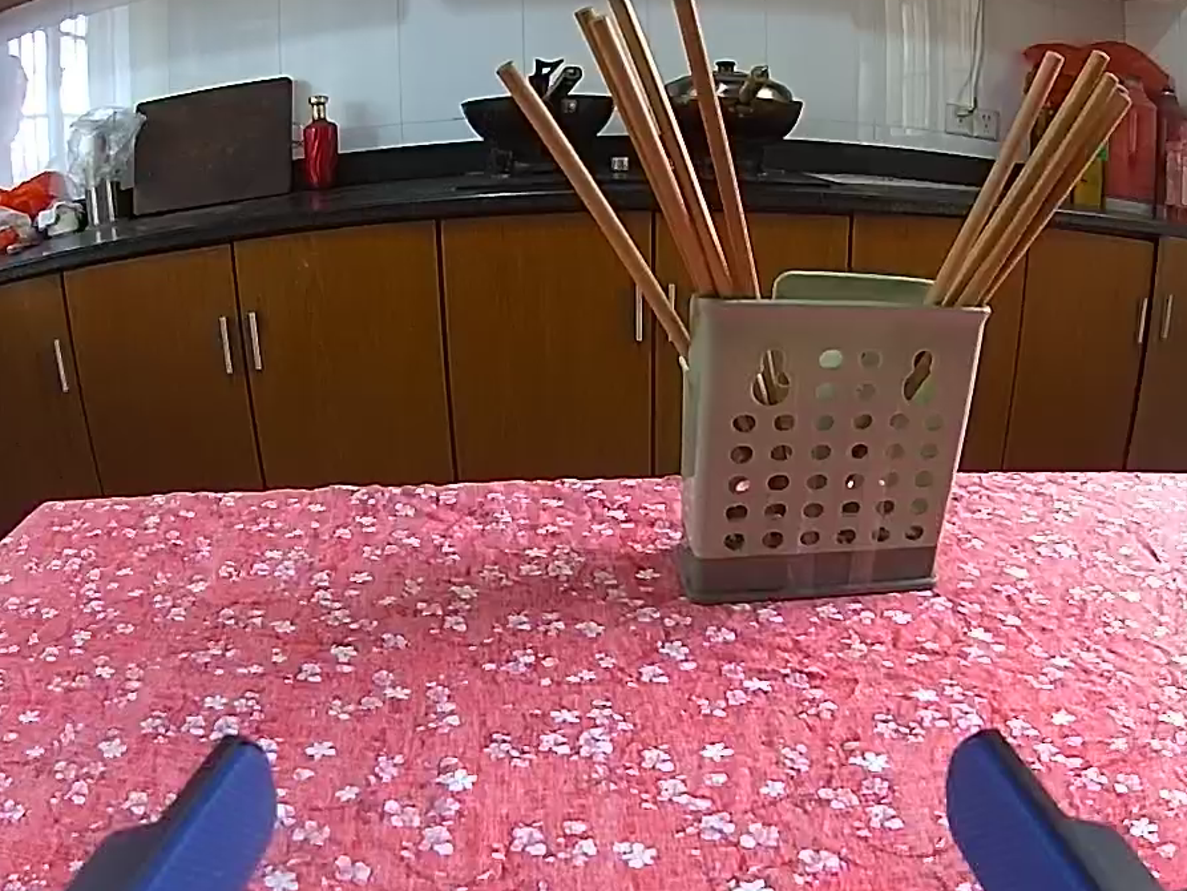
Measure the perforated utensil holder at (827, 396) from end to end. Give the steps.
Real size ≈ 15.3 cm
Opposite edges: (827, 595), (839, 274)
Size in pixels = √((839 - 827)² + (595 - 274)²) = 321 px
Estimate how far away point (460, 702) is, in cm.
30.8
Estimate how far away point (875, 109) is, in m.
1.820
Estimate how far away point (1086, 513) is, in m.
0.462
